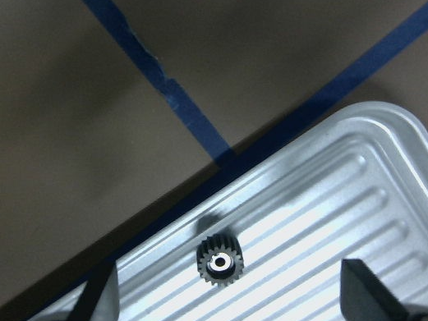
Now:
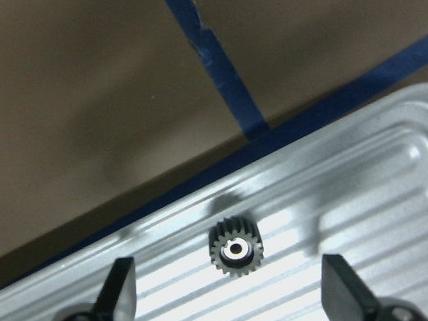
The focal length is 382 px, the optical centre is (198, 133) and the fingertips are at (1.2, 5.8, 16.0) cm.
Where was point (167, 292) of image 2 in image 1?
[167, 306]
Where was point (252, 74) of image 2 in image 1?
[214, 111]
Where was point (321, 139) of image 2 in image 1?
[282, 158]
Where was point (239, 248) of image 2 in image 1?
[223, 261]
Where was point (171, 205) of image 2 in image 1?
[162, 230]
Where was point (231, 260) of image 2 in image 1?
[217, 272]
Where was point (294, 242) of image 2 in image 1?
[270, 249]
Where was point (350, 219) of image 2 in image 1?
[315, 223]
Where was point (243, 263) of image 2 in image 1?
[227, 274]
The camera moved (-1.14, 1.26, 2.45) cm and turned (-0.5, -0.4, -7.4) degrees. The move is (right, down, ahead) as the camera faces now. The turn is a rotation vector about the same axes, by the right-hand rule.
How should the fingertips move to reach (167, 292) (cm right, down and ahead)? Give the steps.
In image 1: (167, 306)
Lens distortion: small
With the camera's turn undone = (167, 306) rotated by (0.5, 0.4, 7.4) degrees = (148, 297)
Parallax in x = 148 - 167 = -19 px
Pixels from centre = 148 - 198 = -50 px
Depth = (focal length * move right - pixels from centre * move ahead) / parallax = (382 * (-1.14) - (-50) * 2.45) / (-19) = (-435.48 - (-122.5)) / (-19) = -312.98 / (-19) = 16.5 cm
Right of the camera = (x - centre x) * depth / focal length = (167 - 198) * 16.5 / 382 = -1.3 cm
Down from the camera = (y - centre y) * depth / focal length = (292 - 133) * 16.5 / 382 = 6.9 cm
From the fingertips = (right, down, depth) - fingertips = (-1.3, 6.9, 16.5) - (1.2, 5.8, 16.0) = (-2.5, 1.1, 0.5) cm
Between the fingers? maybe
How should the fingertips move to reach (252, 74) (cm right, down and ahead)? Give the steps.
In image 1: (214, 111)
Lens distortion: small
With the camera's turn undone = (214, 111) rotated by (0.5, 0.4, 7.4) degrees = (220, 110)
Parallax in y = 110 - 74 = 36 px
Pixels from centre = 110 - 133 = -23 px
Depth = (focal length * move down - pixels from centre * move ahead) / parallax = (382 * 1.26 - (-23) * 2.45) / 36 = (481.32 - (-56.35)) / 36 = 537.67 / 36 = 14.9 cm
Right of the camera = (x - centre x) * depth / focal length = (252 - 198) * 14.9 / 382 = 2.1 cm
Down from the camera = (y - centre y) * depth / focal length = (74 - 133) * 14.9 / 382 = -2.3 cm
From the fingertips = (right, down, depth) - fingertips = (2.1, -2.3, 14.9) - (1.2, 5.8, 16.0) = (0.9, -8.1, -1.1) cm
Between the fingers? no
